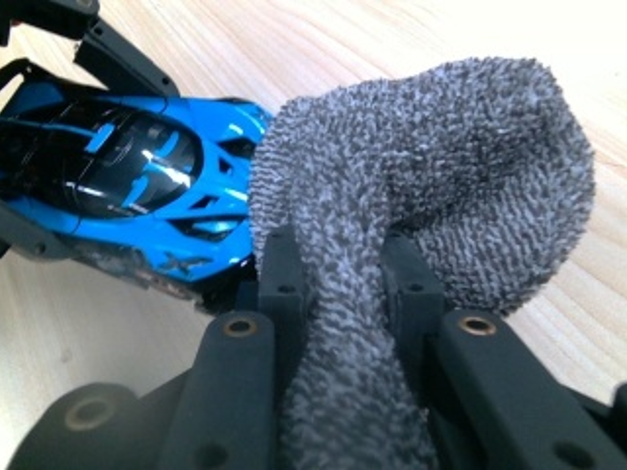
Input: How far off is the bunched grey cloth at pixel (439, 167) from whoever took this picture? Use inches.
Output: Depth: 3.7in.
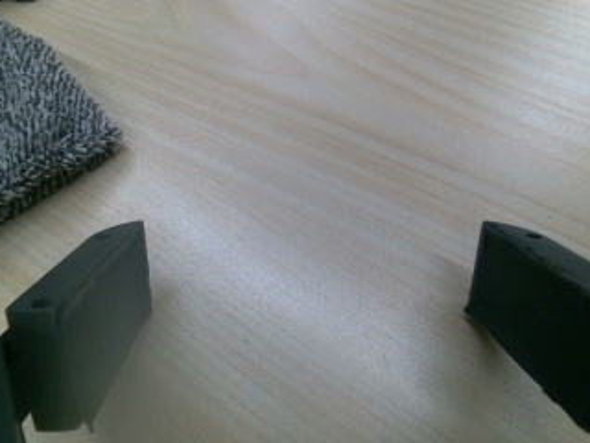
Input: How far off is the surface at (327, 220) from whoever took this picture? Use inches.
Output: Depth: 4.5in.
